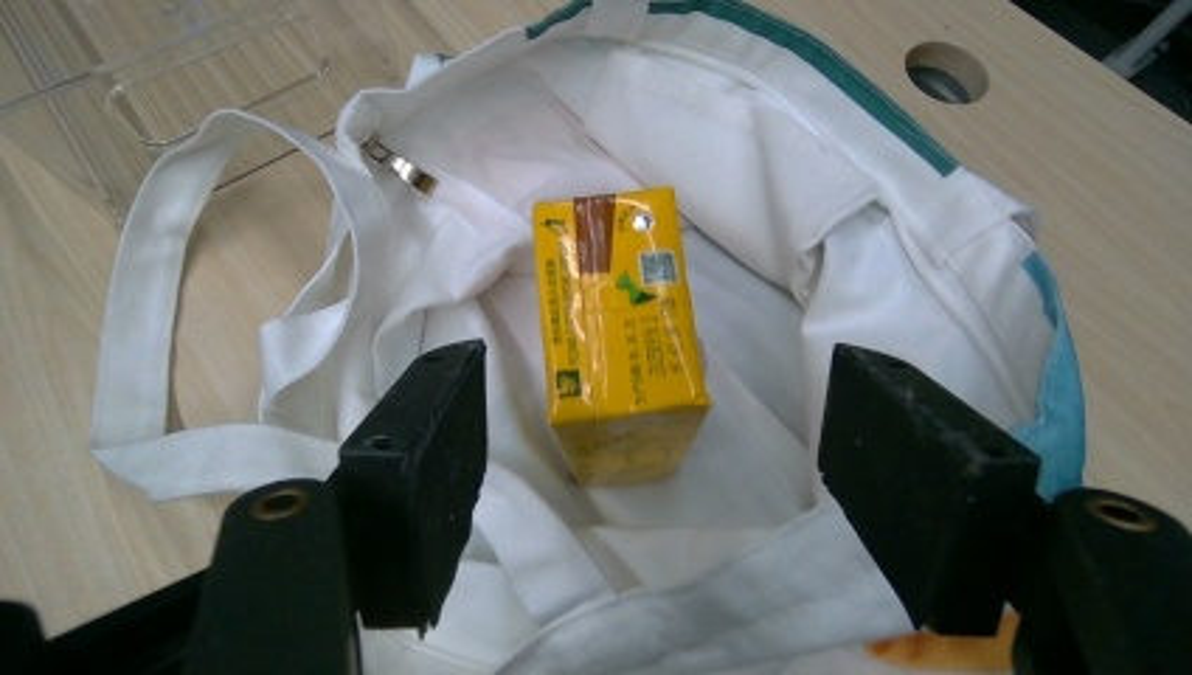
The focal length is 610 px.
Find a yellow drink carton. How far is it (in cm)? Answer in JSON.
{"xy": [619, 336], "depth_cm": 15.4}
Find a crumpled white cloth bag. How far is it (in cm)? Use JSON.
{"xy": [465, 268], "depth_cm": 24.6}
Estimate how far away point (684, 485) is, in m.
0.246
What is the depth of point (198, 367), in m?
0.257
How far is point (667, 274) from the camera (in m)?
0.160
